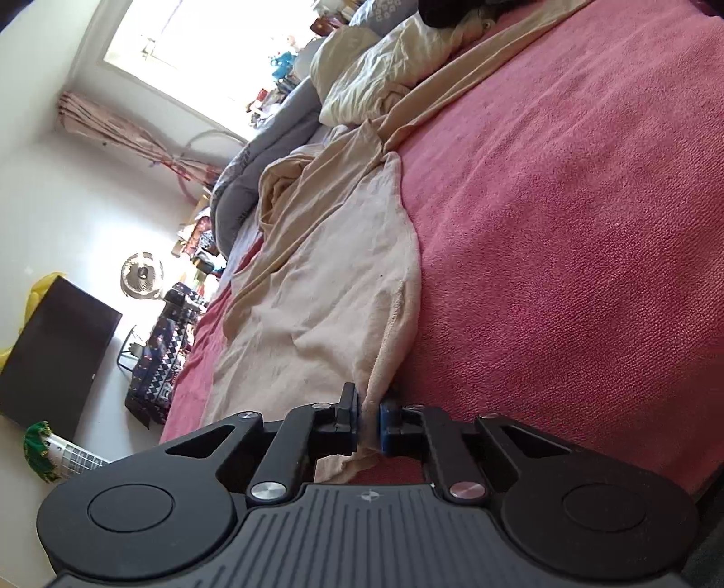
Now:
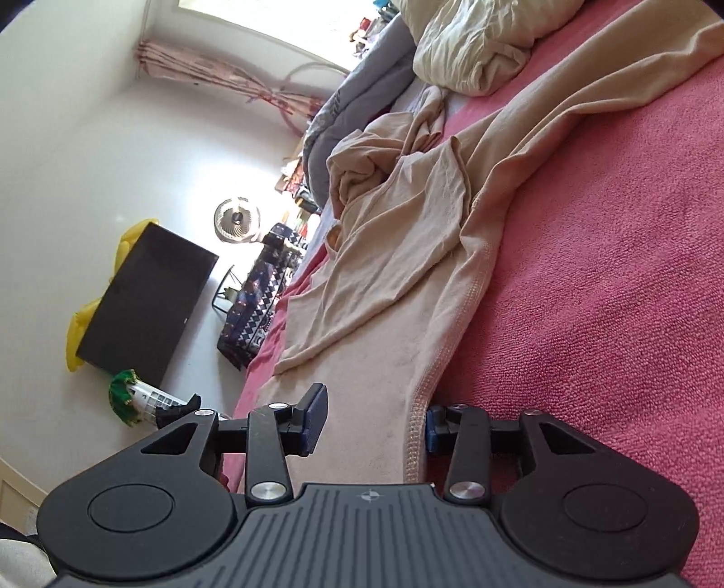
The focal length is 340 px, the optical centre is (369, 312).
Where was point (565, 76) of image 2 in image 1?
[433, 85]
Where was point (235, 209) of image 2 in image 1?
[141, 264]
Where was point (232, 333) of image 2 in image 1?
[140, 386]
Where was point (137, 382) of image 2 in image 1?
[50, 435]
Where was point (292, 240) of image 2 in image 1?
[192, 297]
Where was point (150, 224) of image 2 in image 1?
[59, 277]
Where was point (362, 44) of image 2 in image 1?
[257, 114]
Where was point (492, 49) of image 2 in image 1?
[389, 88]
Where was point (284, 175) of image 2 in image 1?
[181, 239]
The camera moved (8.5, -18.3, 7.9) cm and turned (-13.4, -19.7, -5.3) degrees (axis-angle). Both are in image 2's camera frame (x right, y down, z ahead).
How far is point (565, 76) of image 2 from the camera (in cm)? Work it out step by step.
In image 1: (433, 85)
Lens distortion: too large to triangulate
Estimated depth ≈ 13.2 cm
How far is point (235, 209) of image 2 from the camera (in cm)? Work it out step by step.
In image 1: (141, 264)
Lens distortion: too large to triangulate
Estimated depth ≈ 159.9 cm
